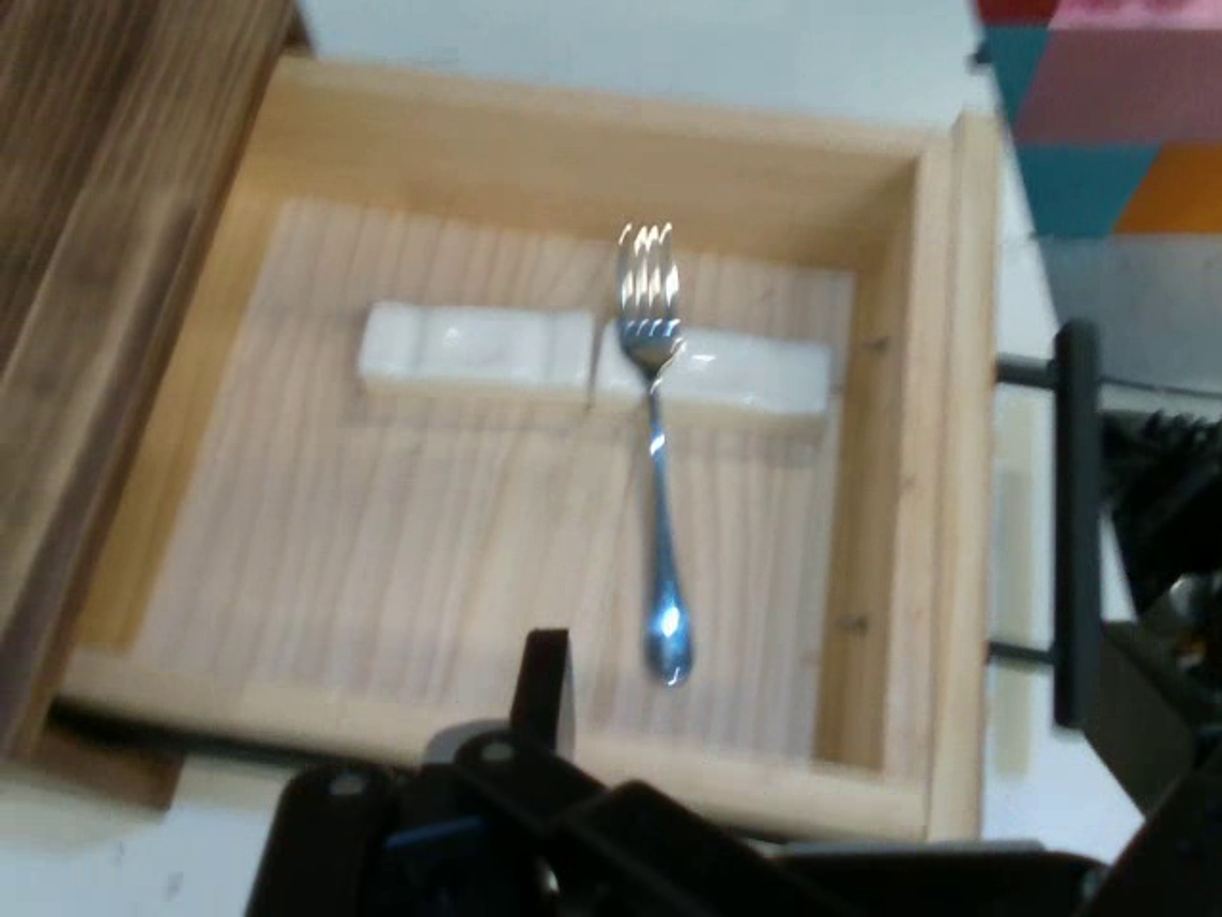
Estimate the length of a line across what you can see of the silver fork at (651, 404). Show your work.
True span ≈ 20.5 cm
Opposite edges: (645, 225), (662, 680)
Span in pixels = √((662 - 645)² + (680 - 225)²) = 455 px
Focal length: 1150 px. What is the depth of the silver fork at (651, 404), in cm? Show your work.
Distance from the camera = focal length × true span / span in pixels = 1150 × 20.5 / 455 = 51.8 cm
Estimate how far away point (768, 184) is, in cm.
51.0
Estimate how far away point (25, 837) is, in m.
0.476
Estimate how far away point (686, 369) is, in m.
0.512
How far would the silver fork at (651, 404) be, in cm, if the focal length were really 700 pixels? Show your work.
Distance from the camera = focal length × true span / span in pixels = 700 × 20.5 / 455 = 31.5 cm
